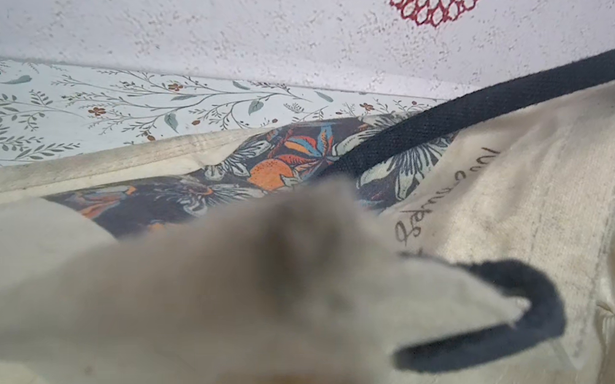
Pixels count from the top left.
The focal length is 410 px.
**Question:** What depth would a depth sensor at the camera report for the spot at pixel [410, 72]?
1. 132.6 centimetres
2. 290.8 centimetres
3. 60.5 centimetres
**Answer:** 3

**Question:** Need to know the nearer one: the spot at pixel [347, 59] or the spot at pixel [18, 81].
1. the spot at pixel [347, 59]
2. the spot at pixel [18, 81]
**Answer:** 2

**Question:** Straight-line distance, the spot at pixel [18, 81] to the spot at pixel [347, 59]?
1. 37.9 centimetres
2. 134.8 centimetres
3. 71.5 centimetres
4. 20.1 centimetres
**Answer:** 1

